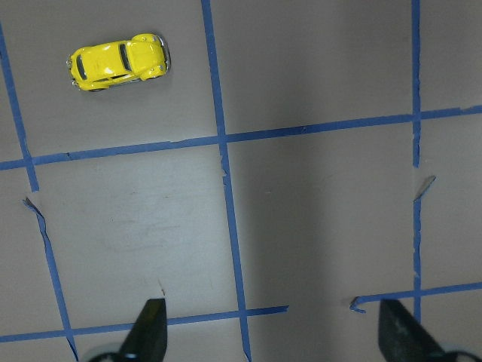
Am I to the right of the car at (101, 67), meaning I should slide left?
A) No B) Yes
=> B
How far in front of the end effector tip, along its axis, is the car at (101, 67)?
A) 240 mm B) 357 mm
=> A
